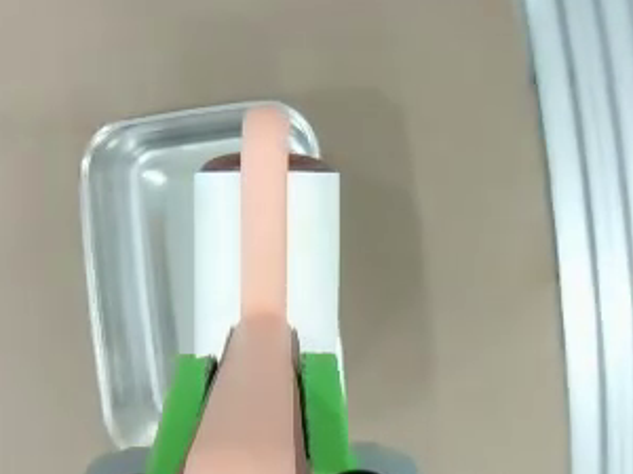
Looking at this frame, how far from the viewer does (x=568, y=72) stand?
1.844 feet

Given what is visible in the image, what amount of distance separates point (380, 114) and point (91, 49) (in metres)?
0.18

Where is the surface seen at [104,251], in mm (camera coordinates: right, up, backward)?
(-110, -8, -388)

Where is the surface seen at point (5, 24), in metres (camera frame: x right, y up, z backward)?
(-0.198, 0.136, -0.449)

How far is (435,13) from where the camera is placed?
423 mm

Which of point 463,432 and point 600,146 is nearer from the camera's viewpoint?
point 463,432

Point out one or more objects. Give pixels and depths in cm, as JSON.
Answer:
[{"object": "pan", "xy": [125, 291], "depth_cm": 39.3}]

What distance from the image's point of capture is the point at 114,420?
1.264ft

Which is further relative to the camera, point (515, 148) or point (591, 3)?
point (591, 3)

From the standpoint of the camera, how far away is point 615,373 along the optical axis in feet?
1.83

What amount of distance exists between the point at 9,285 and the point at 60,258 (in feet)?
0.13

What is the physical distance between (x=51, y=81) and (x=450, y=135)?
0.24m

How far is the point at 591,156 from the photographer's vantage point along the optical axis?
1.843 feet

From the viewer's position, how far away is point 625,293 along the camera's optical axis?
0.56m

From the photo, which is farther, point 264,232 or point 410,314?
point 410,314

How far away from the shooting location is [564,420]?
418mm

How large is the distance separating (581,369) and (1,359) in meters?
0.42

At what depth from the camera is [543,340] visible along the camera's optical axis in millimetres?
419
